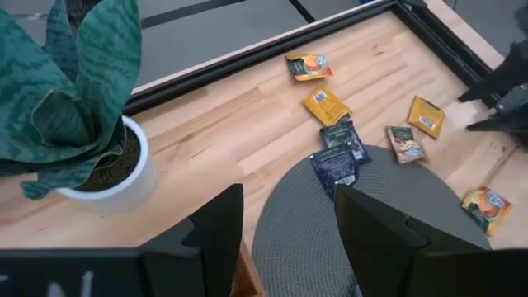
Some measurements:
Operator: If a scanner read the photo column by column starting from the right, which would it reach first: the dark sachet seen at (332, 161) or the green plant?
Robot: the dark sachet
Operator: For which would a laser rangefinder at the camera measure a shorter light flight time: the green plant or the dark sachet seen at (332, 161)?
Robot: the green plant
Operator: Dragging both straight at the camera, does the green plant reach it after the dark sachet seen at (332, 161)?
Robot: no
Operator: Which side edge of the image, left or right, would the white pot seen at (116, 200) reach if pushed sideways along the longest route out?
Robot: right
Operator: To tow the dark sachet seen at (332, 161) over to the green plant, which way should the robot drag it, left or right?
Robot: left
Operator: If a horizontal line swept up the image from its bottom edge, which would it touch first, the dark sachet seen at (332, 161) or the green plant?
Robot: the dark sachet
